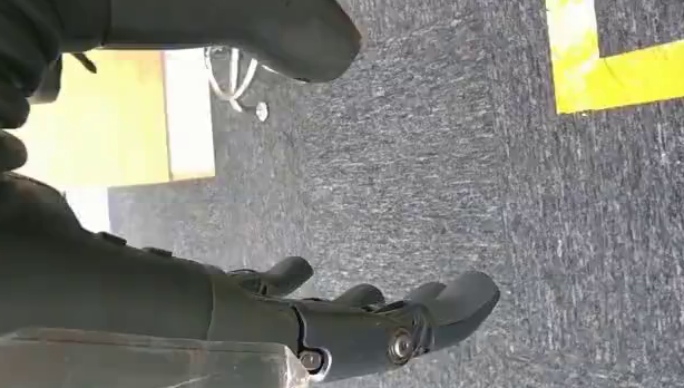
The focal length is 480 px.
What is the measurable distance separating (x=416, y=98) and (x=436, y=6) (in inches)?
5.51

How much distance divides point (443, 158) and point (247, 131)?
0.59 meters

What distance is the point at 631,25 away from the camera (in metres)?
0.49

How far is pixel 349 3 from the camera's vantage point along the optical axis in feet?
2.77

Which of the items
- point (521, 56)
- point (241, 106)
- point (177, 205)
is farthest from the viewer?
point (177, 205)

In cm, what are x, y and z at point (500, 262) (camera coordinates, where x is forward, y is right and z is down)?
(65.6, 21.8, 9.3)

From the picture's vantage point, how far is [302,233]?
102.3 cm

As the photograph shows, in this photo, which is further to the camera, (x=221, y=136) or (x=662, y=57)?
(x=221, y=136)

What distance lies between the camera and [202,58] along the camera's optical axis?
1265mm

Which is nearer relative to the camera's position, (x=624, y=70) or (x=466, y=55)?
(x=624, y=70)

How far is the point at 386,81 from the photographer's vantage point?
79.4cm

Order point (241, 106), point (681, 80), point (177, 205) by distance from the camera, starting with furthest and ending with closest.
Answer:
1. point (177, 205)
2. point (241, 106)
3. point (681, 80)

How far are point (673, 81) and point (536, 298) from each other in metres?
0.30

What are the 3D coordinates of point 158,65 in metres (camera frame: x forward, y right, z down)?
(1.278, -0.485, -0.342)

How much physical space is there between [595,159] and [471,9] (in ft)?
0.88

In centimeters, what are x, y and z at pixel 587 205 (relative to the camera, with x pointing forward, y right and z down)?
(55.5, 28.9, 1.4)

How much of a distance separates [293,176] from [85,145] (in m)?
0.60

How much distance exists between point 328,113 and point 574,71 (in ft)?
1.56

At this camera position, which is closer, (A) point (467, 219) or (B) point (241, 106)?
(A) point (467, 219)

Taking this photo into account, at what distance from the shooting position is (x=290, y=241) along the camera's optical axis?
1.06 m

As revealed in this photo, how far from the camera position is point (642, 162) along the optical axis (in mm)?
503

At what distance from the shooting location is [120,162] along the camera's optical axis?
128.6 cm

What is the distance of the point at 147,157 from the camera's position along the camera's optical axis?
131.4cm
